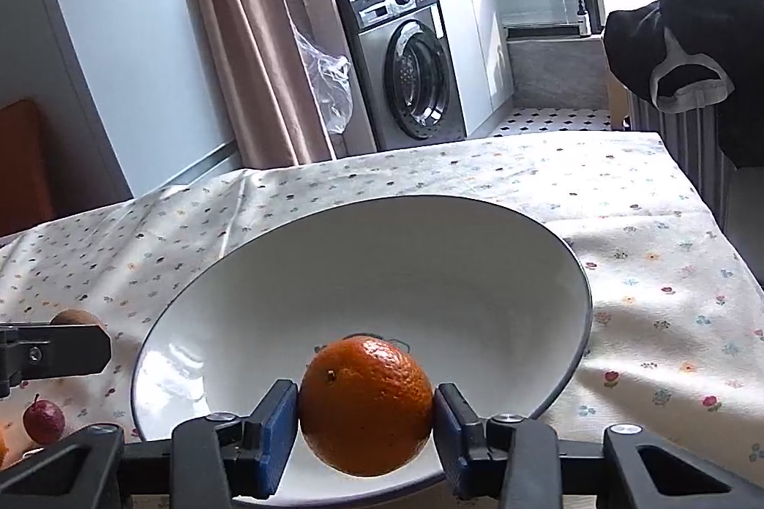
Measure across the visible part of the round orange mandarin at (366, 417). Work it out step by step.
Physical size ≈ 3.7 cm
Opposite edges: (366, 334), (366, 477)
Size in pixels = 477 - 334 = 143 px
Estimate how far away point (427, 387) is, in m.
0.13
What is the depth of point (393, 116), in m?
1.75
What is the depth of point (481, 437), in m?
0.10
